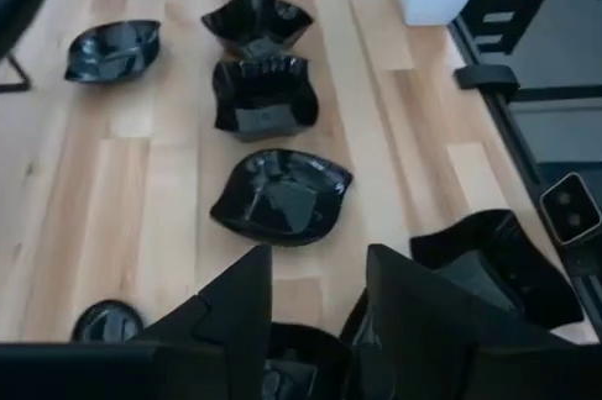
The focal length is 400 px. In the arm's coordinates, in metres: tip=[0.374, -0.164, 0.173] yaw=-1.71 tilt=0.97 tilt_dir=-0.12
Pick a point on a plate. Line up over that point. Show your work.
Plate: at (296, 383)
Going straight down, the gripper lands at: (312, 385)
Error right in the image: about -0.010 m
Error up in the image: about 0.001 m
Image right, in the arm's axes = (cos(yaw), sin(yaw)) = (cos(-1.71), sin(-1.71)) = (-0.139, -0.990)
Image up, in the arm's axes = (-sin(yaw), cos(yaw)) = (0.990, -0.139)
Move = error right * image right + error up * image up = -0.010 * (-0.139, -0.990) + 0.001 * (0.990, -0.139) = (0.002, 0.010) m
New position = tip + move = (0.374, -0.164) + (0.002, 0.010) = (0.376, -0.154) m
Length of the move = sqrt(0.002^2 + 0.010^2) = 0.010 m
Lined up before moving (within 0.02 m)? 0.010 < 0.02, so yes
